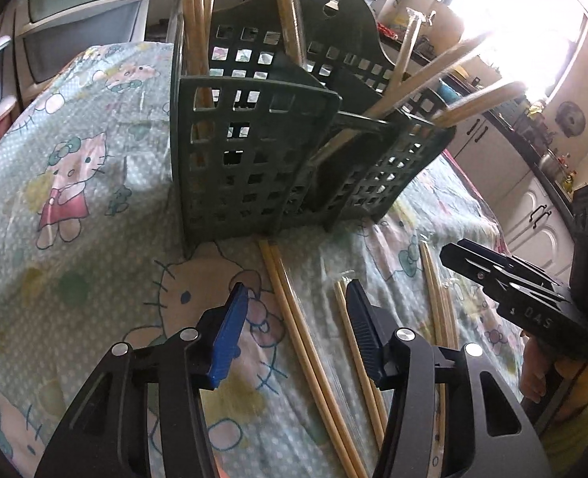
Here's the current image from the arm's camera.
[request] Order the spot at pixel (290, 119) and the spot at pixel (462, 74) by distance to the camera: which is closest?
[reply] The nearer one is the spot at pixel (290, 119).
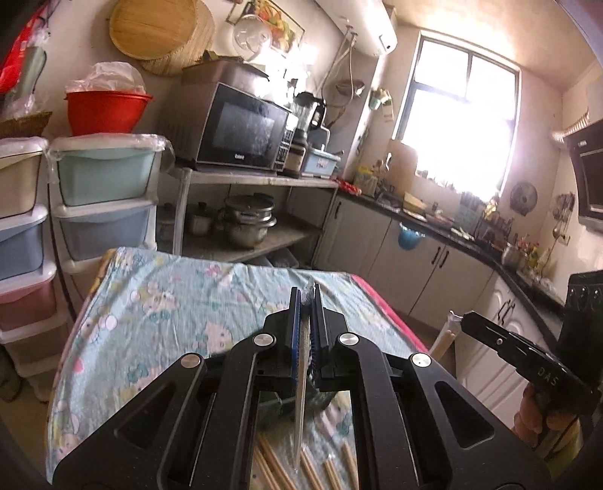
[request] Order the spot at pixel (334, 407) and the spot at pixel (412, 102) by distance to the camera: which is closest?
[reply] The nearer one is the spot at pixel (334, 407).
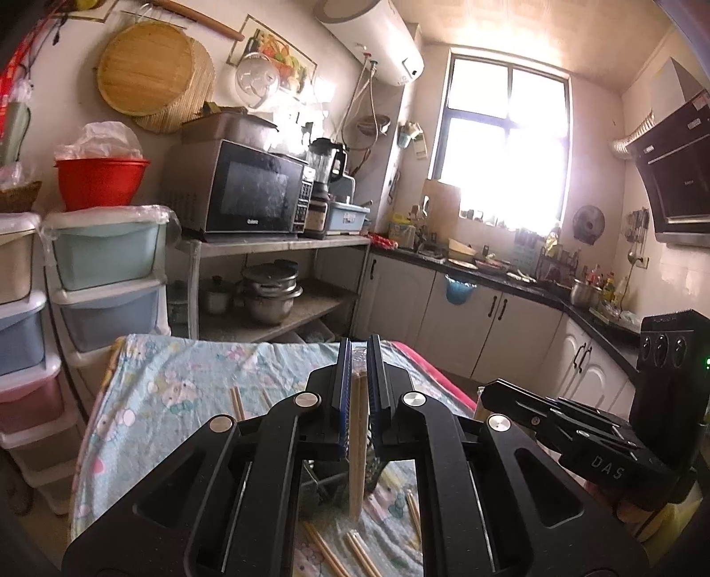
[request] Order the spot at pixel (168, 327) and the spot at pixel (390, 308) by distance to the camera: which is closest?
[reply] The nearer one is the spot at pixel (168, 327).
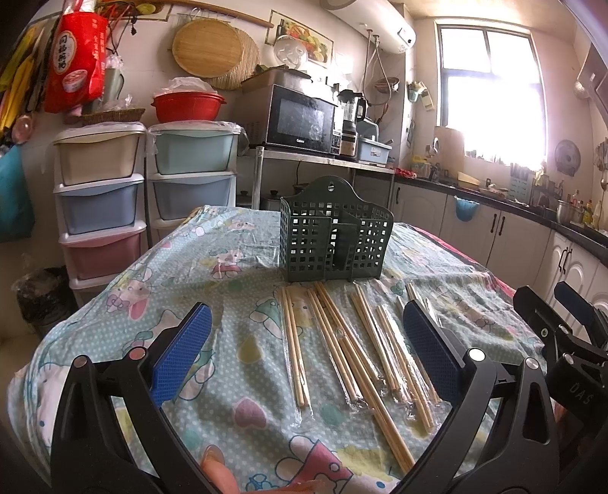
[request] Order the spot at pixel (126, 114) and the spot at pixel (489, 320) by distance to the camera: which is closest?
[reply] The nearer one is the spot at pixel (489, 320).
